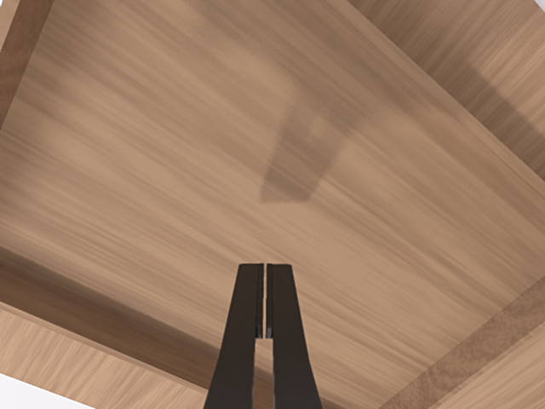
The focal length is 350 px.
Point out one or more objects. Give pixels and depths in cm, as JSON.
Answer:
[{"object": "tray", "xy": [265, 172], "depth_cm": 13.1}]

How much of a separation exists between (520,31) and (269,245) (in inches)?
4.55

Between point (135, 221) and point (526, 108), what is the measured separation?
15.2 cm

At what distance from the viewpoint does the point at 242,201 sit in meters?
0.136

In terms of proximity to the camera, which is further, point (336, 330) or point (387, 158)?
point (336, 330)

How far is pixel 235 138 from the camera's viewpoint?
0.410 feet

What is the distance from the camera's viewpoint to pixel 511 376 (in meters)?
0.192

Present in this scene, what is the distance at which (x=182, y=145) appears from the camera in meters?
0.125

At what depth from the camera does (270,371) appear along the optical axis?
0.177 m

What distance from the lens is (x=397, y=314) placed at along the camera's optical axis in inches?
6.48

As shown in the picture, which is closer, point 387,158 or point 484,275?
point 387,158

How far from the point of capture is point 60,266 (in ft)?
0.476

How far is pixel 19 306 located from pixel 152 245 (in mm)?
54

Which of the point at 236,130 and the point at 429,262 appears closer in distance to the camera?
the point at 236,130

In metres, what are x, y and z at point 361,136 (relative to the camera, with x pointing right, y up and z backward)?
(0.032, 0.024, -0.127)

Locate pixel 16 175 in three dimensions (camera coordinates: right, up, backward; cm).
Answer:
(-9.3, 1.0, -12.8)

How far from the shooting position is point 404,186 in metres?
0.136

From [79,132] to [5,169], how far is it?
0.032m
